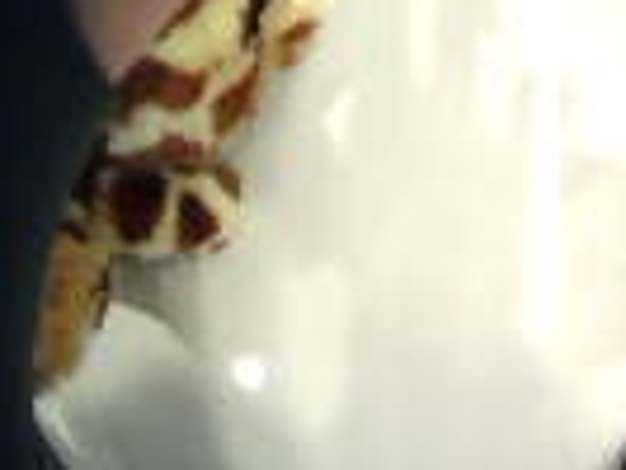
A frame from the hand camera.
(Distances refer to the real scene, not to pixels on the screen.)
The segment joining the spot at column 505, row 397 and the spot at column 623, row 312 has a length of 2.6 inches.
The segment joining the spot at column 209, row 383 and the spot at column 421, row 453 has a length of 4.1 inches.
The segment joining the spot at column 256, row 129 and the spot at column 585, row 303 has a length of 6.0 inches.
As far as I can tell, the spot at column 623, row 312 is 5.0 inches from the camera.
Comparing the spot at column 209, row 383 and the spot at column 534, row 2, the smaller distance from the camera belongs to the spot at column 534, row 2.
The distance between the lens and the spot at column 256, row 129 is 6.1 inches.
